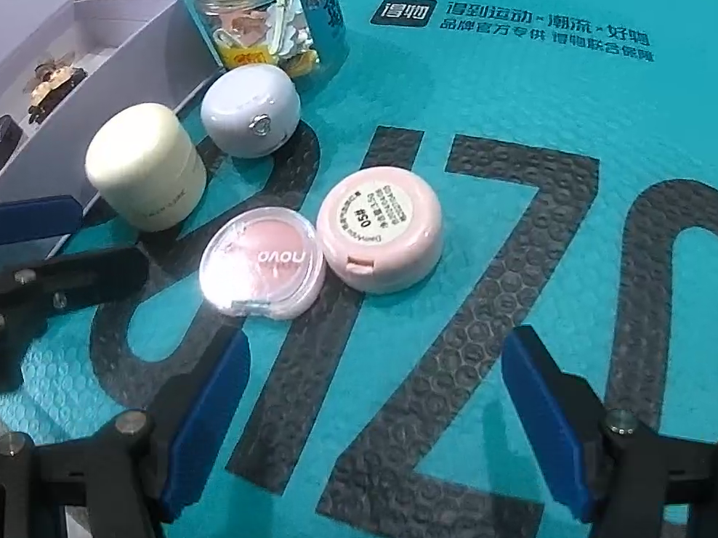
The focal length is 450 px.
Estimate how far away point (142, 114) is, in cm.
18.6
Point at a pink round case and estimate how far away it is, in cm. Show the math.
Location: (383, 231)
Edges: (363, 169), (402, 290)
Apparent size = sqrt((402 - 363)**2 + (290 - 169)**2) = 127 px
True size ~ 5.0 cm
Distance from the camera = focal length * true size / apparent size = 450 * 5.0 / 127 = 17.7 cm
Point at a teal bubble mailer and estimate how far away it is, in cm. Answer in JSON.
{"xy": [706, 118], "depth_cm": 18.8}
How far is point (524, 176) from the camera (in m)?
0.188
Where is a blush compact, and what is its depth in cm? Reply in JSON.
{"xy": [263, 271], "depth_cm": 17.5}
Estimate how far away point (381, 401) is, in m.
0.147
